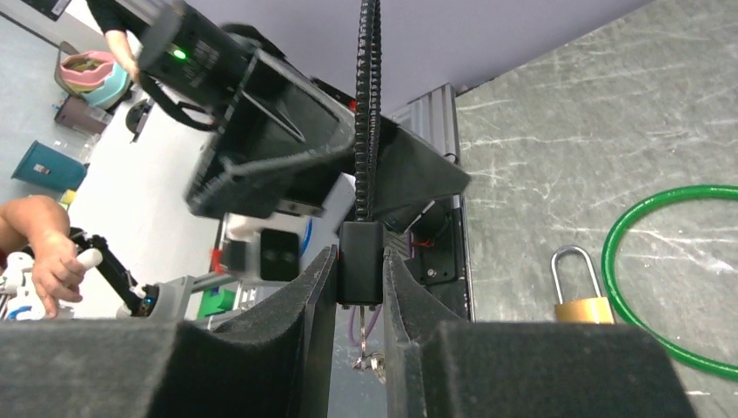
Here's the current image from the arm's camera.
I want to know how far pixel (332,289) is from the camera. [mm]
121 millimeters.
What distance separates pixel (42,160) from pixel (439,254)? [mm]
2628 millimeters.
Determine the distance from pixel (592,263) to pixel (244,201). [mm]
395 millimeters.
Range to pixel (592,263)? [mm]
434 millimeters.
Give the depth of pixel (23,57) relative to the camera. [mm]
2386 millimeters.
Tell me which of pixel (42,160) and pixel (244,201) sits nearer to the lens.
Pixel (244,201).
Relative to the camera, is pixel (439,254) farther off than pixel (81,178)? (yes/no)
No.
